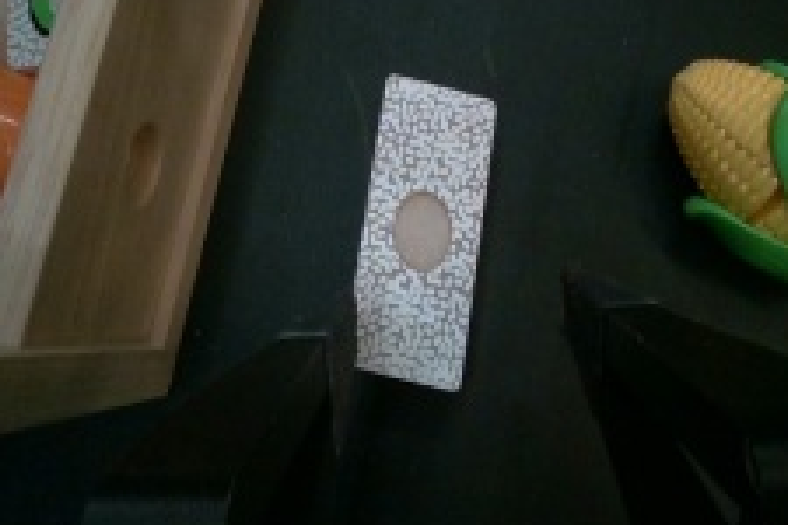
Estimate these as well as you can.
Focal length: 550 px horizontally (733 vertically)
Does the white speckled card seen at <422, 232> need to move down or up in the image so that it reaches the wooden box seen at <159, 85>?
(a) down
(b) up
(b)
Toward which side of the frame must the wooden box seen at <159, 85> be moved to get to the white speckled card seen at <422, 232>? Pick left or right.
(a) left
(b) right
(b)
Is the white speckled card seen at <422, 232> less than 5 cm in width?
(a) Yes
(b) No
(a)
